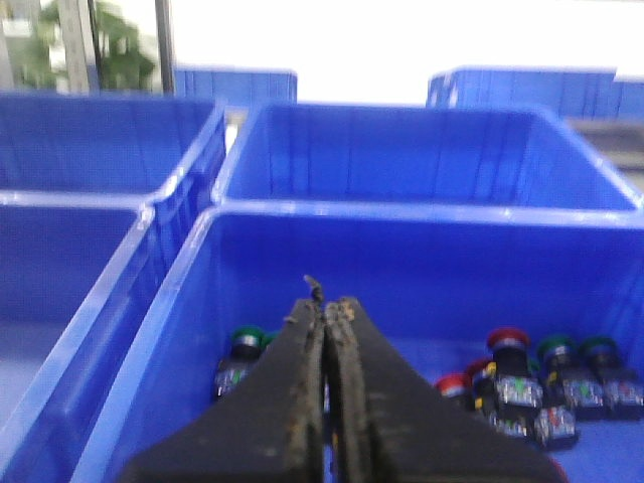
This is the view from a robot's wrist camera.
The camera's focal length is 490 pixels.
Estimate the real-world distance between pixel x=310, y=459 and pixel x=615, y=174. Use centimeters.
About 57 cm, straight-line.

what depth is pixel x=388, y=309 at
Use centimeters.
I'd say 51 cm.

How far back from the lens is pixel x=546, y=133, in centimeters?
It's about 69 cm away.

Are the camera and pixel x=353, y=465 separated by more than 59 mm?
yes

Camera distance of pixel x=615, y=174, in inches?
Depth: 21 in.

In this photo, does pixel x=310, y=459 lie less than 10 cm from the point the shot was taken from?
yes

